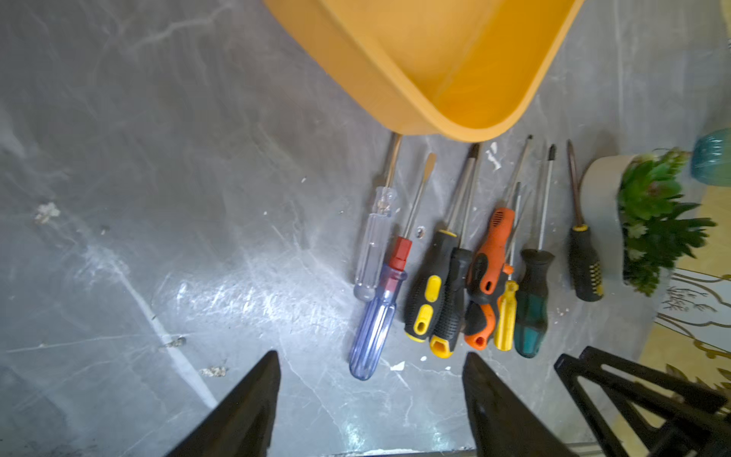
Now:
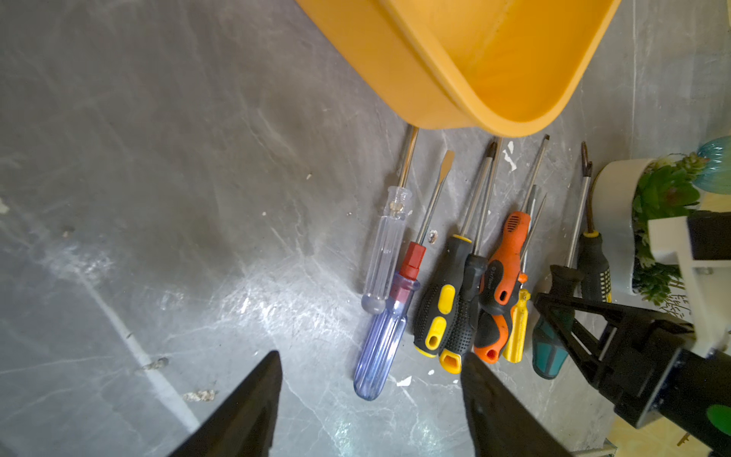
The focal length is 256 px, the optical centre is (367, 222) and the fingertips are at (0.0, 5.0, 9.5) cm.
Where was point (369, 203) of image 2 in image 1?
[359, 202]
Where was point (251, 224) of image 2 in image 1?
[254, 222]
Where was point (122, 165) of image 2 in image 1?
[147, 175]
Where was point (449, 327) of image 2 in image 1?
[435, 314]
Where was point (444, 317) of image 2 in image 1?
[431, 305]
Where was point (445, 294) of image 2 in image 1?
[432, 284]
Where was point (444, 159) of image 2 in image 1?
[427, 161]
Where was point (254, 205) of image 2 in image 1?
[256, 205]
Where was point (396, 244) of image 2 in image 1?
[384, 238]
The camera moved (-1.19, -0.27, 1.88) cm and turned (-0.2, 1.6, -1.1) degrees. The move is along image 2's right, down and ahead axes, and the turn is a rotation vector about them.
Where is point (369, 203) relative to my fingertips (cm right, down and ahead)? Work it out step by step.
Match in image 1: (359, 202)
Lens distortion: small
Corrected for the turn = (359, 202) rotated by (0.2, -1.6, 1.1) degrees = (352, 201)
Disparity in x = 352 - 369 = -17 px
Pixels from centre = 352 - 367 = -15 px
Depth = (focal length * move right - pixels from centre * move ahead) / disparity = (256 * (-1.19) - (-15) * 1.88) / (-17) = (-304.64 - (-28.2)) / (-17) = -276.44 / (-17) = 16.3 cm
Right of the camera = (x - centre x) * depth / focal length = (369 - 367) * 16.3 / 256 = 0.1 cm
Down from the camera = (y - centre y) * depth / focal length = (203 - 222) * 16.3 / 256 = -1.2 cm
Offset = (right, down, depth) - fingertips = (0.1, -1.2, 16.3) - (0.0, 5.0, 9.5) = (0.1, -6.2, 6.8) cm
Between the fingers? no
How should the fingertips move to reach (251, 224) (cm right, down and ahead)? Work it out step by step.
Match in image 1: (254, 222)
Lens distortion: small
Corrected for the turn = (254, 222) rotated by (0.2, -1.6, 1.1) degrees = (245, 219)
Disparity in x = 245 - 251 = -6 px, too small to triangulate
Estimated depth ≈ 13.2 cm
Right of the camera = (x - centre x) * depth / focal length = (251 - 367) * 13.2 / 256 = -6.0 cm
Down from the camera = (y - centre y) * depth / focal length = (224 - 222) * 13.2 / 256 = 0.1 cm
Offset = (right, down, depth) - fingertips = (-6.0, 0.1, 13.2) - (0.0, 5.0, 9.5) = (-6.0, -4.9, 3.7) cm
Between the fingers? no
